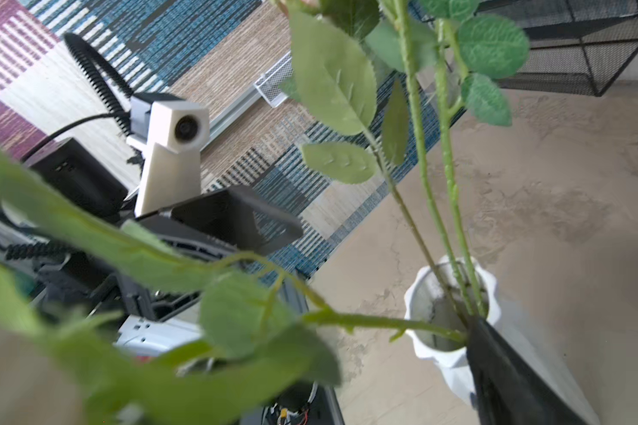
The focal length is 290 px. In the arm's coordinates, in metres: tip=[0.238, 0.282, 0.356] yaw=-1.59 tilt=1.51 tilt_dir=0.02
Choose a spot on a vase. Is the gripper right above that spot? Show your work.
Vase: at (425, 348)
Where the gripper would land: below the picture
Error right in the picture ≈ -0.019 m
Error up in the picture ≈ 0.051 m
Picture right, in the arm's axes = (cos(yaw), sin(yaw)) = (cos(-1.59), sin(-1.59)) = (-0.019, -1.000)
Picture up, in the arm's axes = (-sin(yaw), cos(yaw)) = (1.000, -0.019)
Move = error right · picture right + error up · picture up = -0.019 · (-0.019, -1.000) + 0.051 · (1.000, -0.019) = (0.051, 0.018) m
New position = tip + move = (0.238, 0.282) + (0.051, 0.018) = (0.289, 0.300) m
Distance to move = √(0.051² + 0.018²) = 0.054 m
Lined up (within 0.02 m)? 0.054 ≥ 0.02, so no
